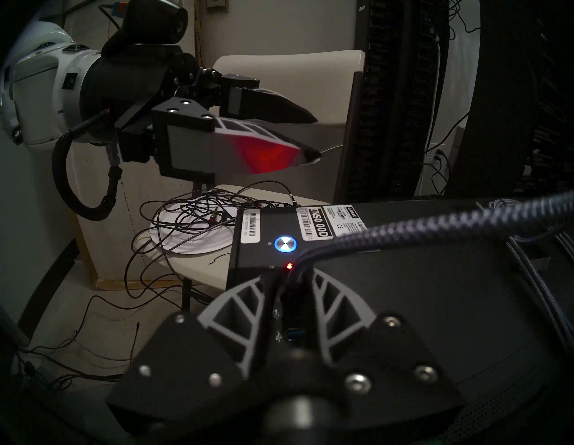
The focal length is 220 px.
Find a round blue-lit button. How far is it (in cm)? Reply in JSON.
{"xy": [285, 244], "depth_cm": 17.2}
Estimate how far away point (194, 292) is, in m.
0.76
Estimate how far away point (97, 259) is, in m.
0.92
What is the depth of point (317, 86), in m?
0.58
